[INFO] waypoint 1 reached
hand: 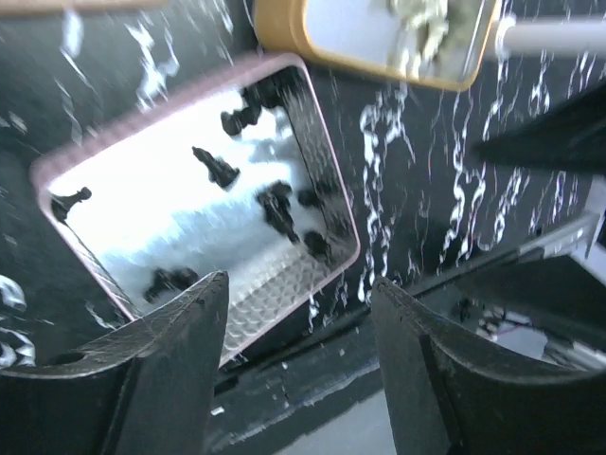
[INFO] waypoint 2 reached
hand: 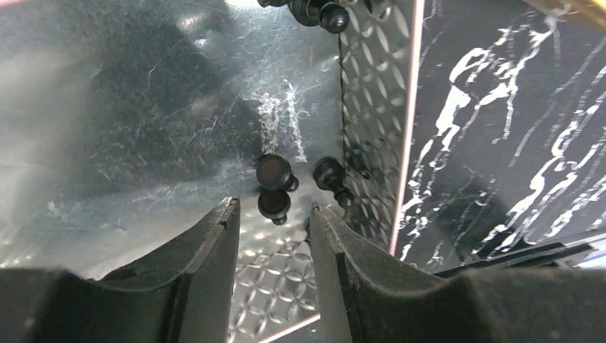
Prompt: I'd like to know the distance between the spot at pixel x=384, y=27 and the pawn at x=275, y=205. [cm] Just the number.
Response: 9.7

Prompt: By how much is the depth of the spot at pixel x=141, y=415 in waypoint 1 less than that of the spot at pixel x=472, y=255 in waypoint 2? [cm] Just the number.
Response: 29.4

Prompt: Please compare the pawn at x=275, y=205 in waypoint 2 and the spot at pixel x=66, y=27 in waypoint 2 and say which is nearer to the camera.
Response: spot at pixel x=66, y=27 in waypoint 2

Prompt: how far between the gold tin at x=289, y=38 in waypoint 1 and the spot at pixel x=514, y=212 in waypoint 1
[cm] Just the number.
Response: 46.4

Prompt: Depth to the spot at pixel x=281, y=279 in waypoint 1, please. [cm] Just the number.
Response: 35.4

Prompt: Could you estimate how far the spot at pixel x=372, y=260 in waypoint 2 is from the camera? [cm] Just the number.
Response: 8.7

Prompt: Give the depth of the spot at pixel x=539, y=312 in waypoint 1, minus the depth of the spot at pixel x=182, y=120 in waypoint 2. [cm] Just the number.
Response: 8.1

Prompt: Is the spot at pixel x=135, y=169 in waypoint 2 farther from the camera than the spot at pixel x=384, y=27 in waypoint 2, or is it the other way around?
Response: spot at pixel x=135, y=169 in waypoint 2

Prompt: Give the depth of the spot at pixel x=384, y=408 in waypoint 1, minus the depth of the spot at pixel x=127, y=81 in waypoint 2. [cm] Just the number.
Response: 44.0

